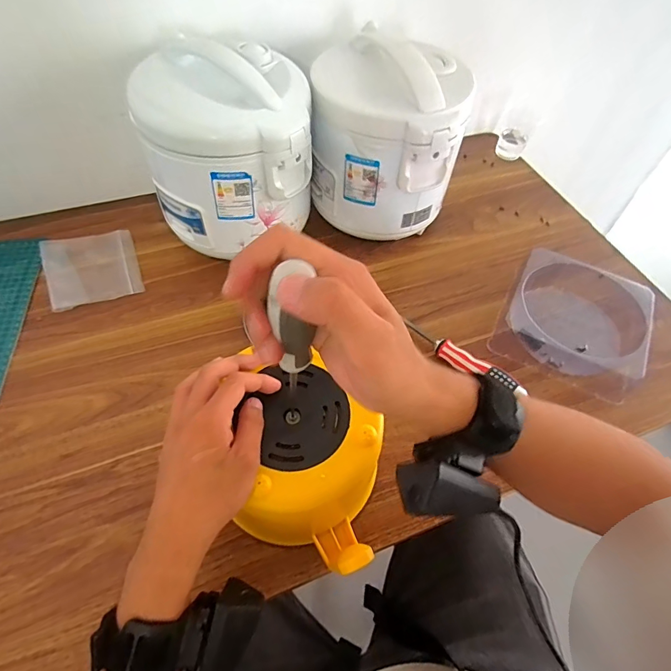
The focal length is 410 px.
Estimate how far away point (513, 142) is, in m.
0.77
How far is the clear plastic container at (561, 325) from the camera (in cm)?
53.9
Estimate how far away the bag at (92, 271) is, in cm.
56.7
